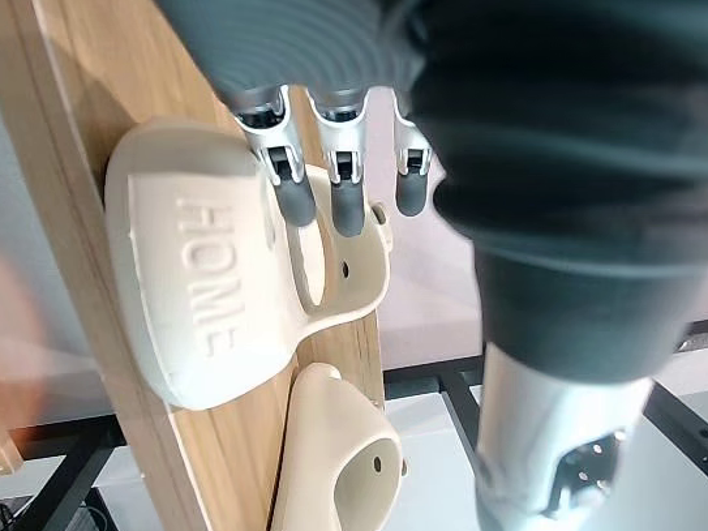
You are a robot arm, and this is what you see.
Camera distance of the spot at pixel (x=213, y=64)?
67 mm.
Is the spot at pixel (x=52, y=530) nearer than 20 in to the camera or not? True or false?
True
